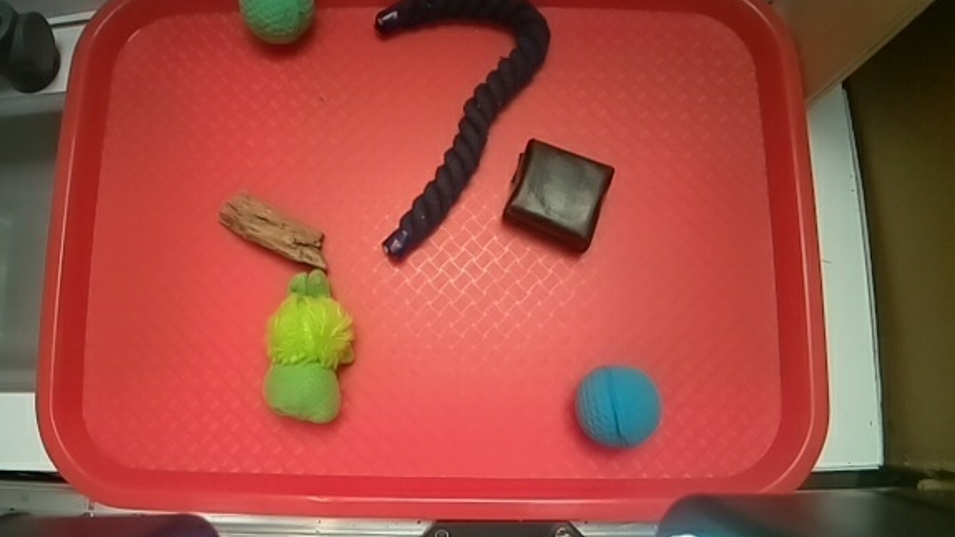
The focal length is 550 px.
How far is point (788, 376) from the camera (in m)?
0.274
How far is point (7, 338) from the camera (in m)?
0.285
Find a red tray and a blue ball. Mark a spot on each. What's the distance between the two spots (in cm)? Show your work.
Red tray: at (417, 482), depth: about 27.2 cm
Blue ball: at (617, 404), depth: about 25.5 cm
Offset across the image: about 10.2 cm
Depth offset = 27.2 - 25.5 = 1.7 cm
Distance = sqrt(offset across the image^2 + depth offset^2) = sqrt(10.2^2 + 1.7^2) = 10.3 cm
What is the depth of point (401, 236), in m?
0.277
